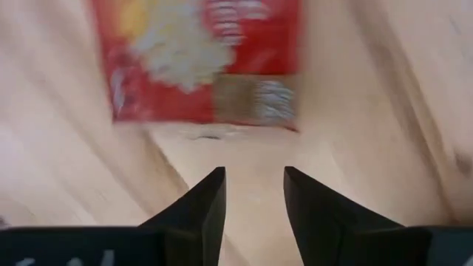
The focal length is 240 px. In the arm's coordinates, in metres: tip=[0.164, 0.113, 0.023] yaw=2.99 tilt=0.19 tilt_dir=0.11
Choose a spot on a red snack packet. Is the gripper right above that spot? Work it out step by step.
Red snack packet: pixel (199, 60)
Going straight down, the gripper lands at: (262, 145)
Offset right in the image ≈ -0.032 m
Offset up in the image ≈ 0.047 m
Image right, in the arm's axes = (cos(yaw), sin(yaw)) = (cos(2.99), sin(2.99)) = (-0.989, 0.151)
Image up, in the arm's axes = (-sin(yaw), cos(yaw)) = (-0.151, -0.989)
Move = offset right · image right + offset up · image up = -0.032 · (-0.989, 0.151) + 0.047 · (-0.151, -0.989) = (0.025, -0.051) m
Target = tip + move = (0.164, 0.113) + (0.025, -0.051) = (0.189, 0.062) m
Length of the move = √(0.025² + (-0.051)²) = 0.057 m
Lined up (within 0.02 m)? 0.057 ≥ 0.02, so no
